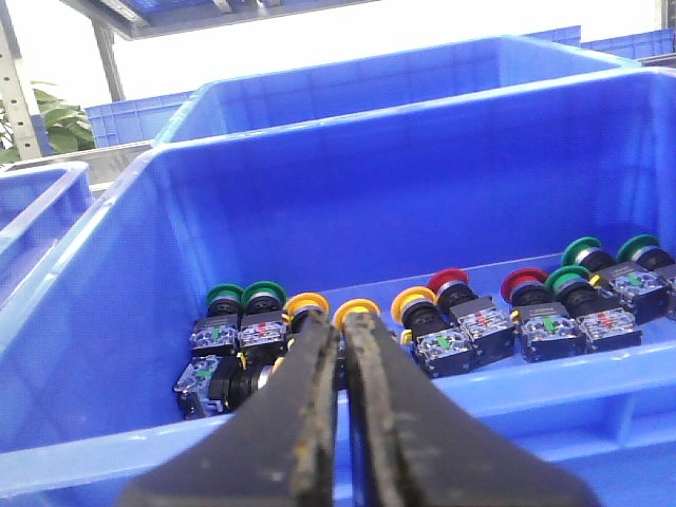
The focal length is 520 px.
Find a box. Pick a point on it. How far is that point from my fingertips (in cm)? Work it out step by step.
Where the fingertips would meet: pixel (337, 379), depth ≈ 11.6 cm
Box: pixel (230, 106), depth ≈ 69.9 cm
Forward = object depth - fingertip depth = 69.9 - 11.6 = 58.3 cm
Right of the fingertips ≈ -14.5 cm
Down from the fingertips ≈ -20.1 cm
Straight-line distance = sqrt(forward^2 + right^2 + down^2) = sqrt(58.3^2 + (-14.5)^2 + (-20.1)^2) = 63.3 cm
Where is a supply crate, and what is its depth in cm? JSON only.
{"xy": [355, 205], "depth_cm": 44.0}
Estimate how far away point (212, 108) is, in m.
0.658
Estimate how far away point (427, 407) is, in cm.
7.4
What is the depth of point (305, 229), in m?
0.446
